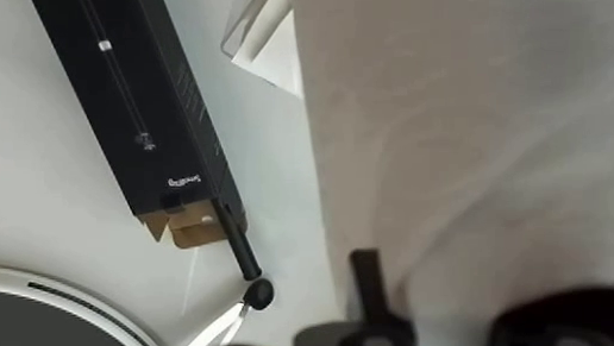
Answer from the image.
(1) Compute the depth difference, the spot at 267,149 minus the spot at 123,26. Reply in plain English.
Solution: It's 5.5 in deeper.
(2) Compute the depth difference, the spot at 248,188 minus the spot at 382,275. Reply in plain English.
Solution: It's 29.1 in deeper.
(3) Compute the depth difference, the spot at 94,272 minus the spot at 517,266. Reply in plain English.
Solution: It's 31.3 in deeper.
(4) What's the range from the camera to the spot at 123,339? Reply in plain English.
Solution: 37.5 in.
